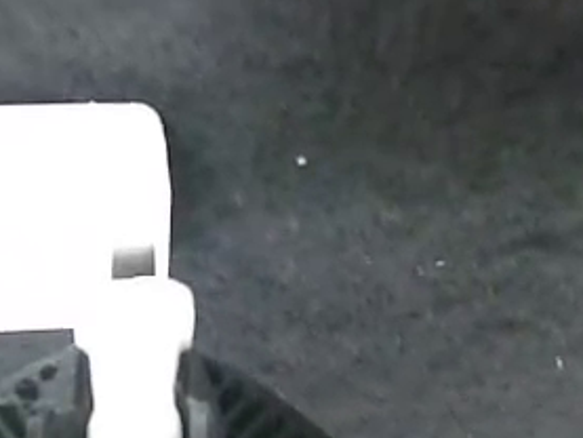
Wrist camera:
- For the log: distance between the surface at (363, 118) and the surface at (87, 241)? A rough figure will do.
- around 0.04 metres
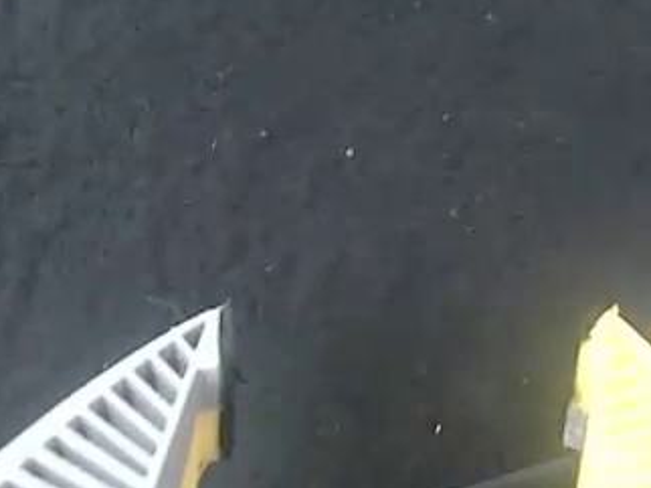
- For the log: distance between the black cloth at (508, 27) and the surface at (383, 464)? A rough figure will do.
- around 0.11 metres
